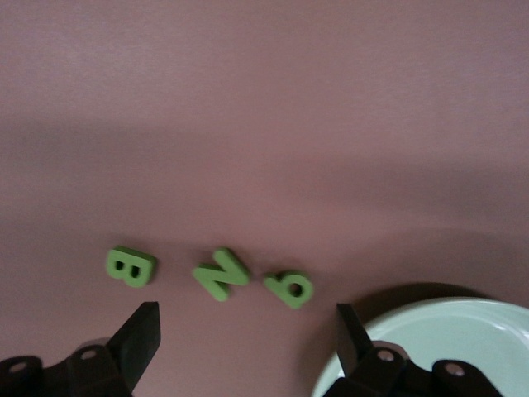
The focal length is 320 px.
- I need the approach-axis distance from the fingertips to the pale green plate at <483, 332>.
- approx. 6.1 centimetres
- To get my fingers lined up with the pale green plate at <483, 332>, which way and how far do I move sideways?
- 16.6 centimetres to the right
